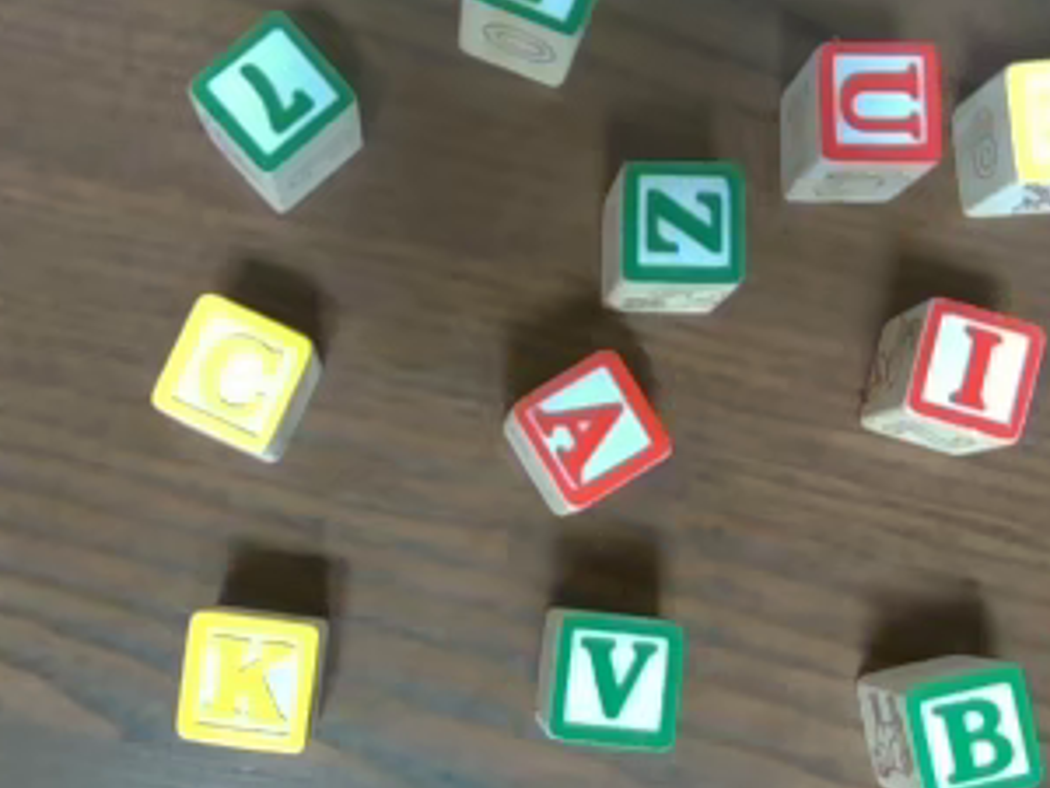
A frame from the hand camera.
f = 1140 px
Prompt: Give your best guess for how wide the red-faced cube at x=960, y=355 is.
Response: Around 3.7 cm, I'd say.

